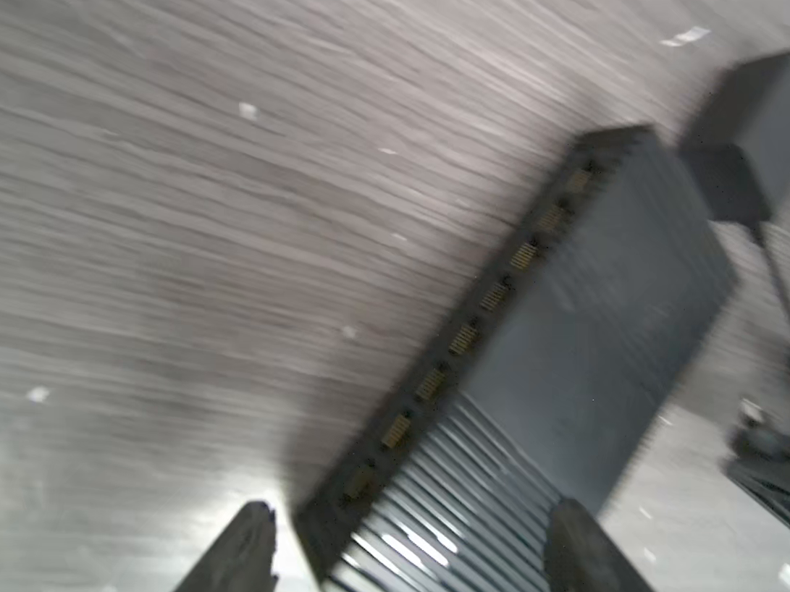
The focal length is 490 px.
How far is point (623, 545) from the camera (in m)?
0.182
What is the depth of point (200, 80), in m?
0.112
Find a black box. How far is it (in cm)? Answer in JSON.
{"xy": [513, 425], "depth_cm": 12.4}
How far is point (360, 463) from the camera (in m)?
0.125
